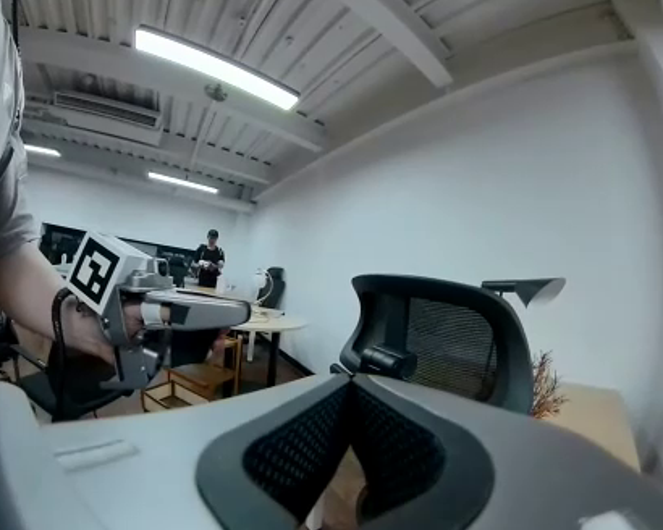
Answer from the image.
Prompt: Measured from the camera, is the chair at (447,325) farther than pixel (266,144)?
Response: no

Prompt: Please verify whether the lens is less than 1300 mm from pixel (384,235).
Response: no

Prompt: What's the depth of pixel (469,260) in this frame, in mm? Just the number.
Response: 1378

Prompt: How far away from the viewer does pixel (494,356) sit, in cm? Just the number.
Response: 26

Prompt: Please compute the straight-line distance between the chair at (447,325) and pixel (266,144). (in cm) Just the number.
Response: 369

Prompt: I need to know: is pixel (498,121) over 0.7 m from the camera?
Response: yes

